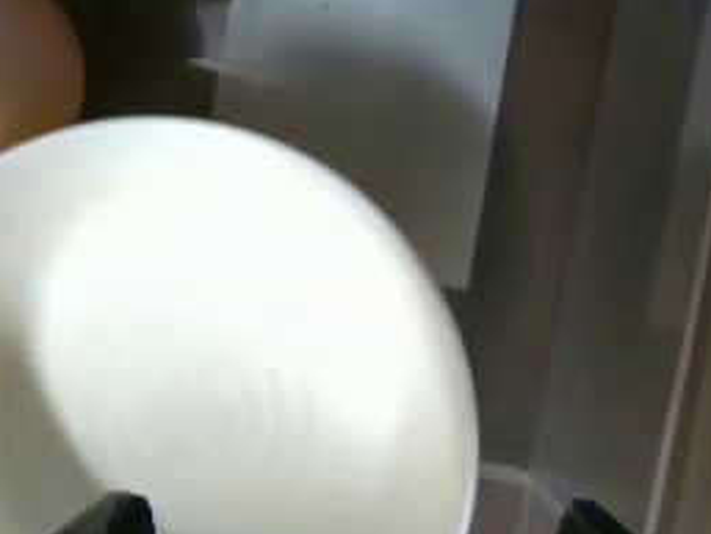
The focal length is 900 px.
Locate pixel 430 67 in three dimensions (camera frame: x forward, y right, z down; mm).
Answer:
(222, 18, -49)

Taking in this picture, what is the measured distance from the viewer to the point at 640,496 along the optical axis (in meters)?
0.223

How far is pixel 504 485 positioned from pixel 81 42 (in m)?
0.156

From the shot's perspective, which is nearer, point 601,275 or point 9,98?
point 9,98

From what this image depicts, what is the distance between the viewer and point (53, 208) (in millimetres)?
173

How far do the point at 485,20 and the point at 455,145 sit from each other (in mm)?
32

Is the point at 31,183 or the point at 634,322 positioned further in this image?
the point at 634,322

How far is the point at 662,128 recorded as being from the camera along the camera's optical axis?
0.727 ft

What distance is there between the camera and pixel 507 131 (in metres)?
0.221

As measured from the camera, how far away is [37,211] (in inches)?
6.77

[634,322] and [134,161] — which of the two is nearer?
[134,161]

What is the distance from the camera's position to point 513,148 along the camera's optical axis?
0.221 m

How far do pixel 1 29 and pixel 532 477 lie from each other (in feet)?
0.517

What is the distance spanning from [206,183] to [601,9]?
113mm

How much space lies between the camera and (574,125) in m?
0.221

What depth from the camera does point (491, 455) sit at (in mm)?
224

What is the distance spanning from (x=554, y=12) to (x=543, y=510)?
0.405ft

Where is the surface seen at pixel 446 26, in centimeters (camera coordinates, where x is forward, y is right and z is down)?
(22.1, 2.3, -6.0)

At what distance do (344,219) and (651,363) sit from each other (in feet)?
0.327

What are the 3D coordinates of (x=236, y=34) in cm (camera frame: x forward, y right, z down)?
(22.6, -3.0, -5.9)

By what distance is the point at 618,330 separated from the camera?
22.3 centimetres
